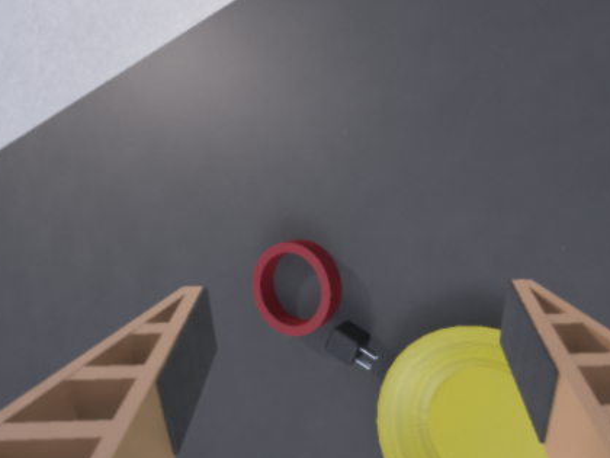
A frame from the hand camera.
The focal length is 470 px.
**to get to the plate seen at (466, 439), which way does the gripper go and how far on each axis
Use cm. Positive means right and up and forward.**
[9.6, -31.3, 20.9]

**Is the roll of tape seen at (270, 297) positioned less than 30cm from the arm's fingertips?**
No

**How far do the arm's fingertips sit from the plug seen at (349, 343), in cm?**
35.5

**How far in front of the end effector tip, along its axis, is the spot at pixel (511, 399), in cm?**
20.9

**How would the gripper need to translate, in its own coordinates, for its tips to touch the spot at pixel (468, 50), in cm? Positive means right and up and forward.**
[10.1, 1.3, 34.3]

